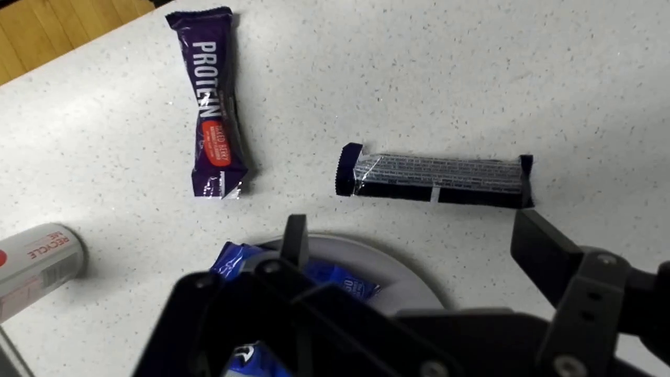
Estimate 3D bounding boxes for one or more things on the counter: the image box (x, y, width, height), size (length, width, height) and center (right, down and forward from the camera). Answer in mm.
- dark blue bar wrapper: [166, 7, 82, 190]; [142, 47, 32]; [-97, -66, 305] mm

